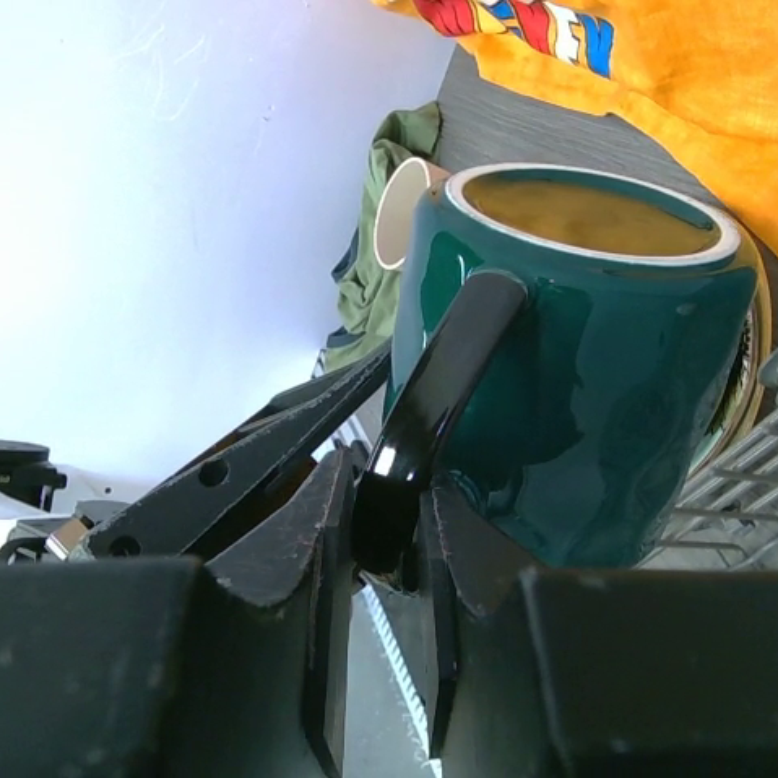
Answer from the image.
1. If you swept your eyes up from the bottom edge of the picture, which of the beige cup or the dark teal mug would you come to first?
The dark teal mug
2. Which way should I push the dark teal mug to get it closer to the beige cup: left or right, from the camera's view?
Left
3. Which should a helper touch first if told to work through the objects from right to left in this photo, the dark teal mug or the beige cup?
The dark teal mug
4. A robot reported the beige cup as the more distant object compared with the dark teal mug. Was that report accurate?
Yes
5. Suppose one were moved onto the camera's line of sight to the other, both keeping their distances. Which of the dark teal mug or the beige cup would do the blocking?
The dark teal mug
